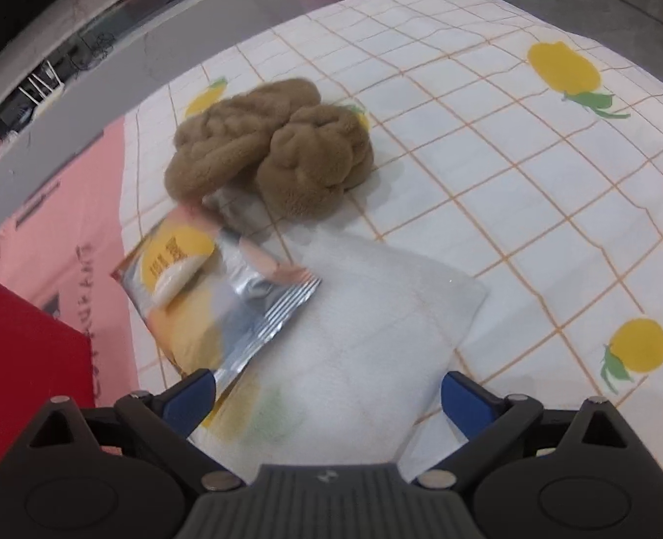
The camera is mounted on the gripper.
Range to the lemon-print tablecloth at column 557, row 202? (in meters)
Approx. 0.183 meters.
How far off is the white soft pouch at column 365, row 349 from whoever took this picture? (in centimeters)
Approx. 17.1 centimeters.
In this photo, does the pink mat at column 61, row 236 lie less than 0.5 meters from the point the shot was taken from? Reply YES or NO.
YES.
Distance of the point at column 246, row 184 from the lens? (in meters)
Approx. 0.216 meters.
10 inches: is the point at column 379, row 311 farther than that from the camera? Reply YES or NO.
NO.
